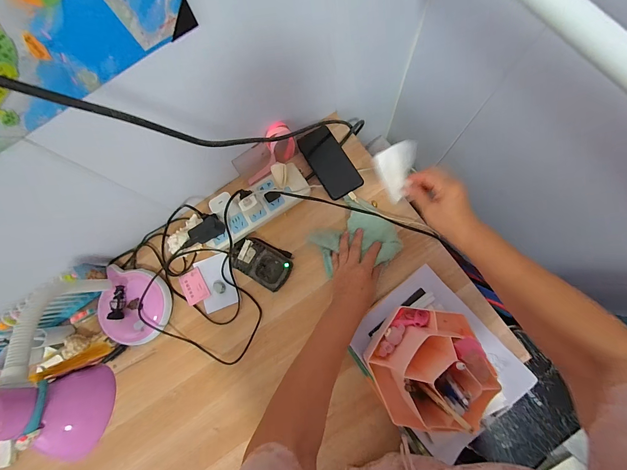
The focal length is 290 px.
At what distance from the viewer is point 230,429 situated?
1.737 ft

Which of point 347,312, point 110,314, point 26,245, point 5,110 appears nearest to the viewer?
point 5,110

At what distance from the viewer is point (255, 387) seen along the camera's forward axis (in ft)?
1.786

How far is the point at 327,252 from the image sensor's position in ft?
1.816

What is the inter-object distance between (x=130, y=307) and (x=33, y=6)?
1.519ft

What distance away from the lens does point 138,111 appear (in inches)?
14.12

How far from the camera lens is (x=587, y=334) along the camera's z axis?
0.976ft

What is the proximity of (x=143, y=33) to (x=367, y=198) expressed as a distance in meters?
0.427

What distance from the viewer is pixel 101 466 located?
54.1cm

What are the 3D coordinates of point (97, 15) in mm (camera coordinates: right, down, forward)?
(-189, -192, 250)

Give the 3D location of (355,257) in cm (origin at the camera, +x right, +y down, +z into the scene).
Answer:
(7.5, 4.0, 51.5)

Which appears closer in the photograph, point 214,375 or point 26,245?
point 214,375

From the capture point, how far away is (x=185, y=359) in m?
0.551

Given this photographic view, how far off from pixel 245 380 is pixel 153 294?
0.790 ft

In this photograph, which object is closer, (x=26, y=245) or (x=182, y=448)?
(x=182, y=448)

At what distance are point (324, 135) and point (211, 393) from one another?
0.551m

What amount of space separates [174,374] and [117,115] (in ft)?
1.621

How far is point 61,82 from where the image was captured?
27.5 cm

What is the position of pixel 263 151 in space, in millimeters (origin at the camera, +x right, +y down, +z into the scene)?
(-101, -170, 583)

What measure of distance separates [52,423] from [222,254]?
1.068 ft

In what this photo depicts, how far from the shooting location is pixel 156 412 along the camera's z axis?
0.547m

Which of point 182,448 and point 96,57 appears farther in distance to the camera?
point 182,448

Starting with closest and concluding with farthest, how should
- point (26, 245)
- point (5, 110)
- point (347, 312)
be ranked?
point (5, 110) → point (347, 312) → point (26, 245)
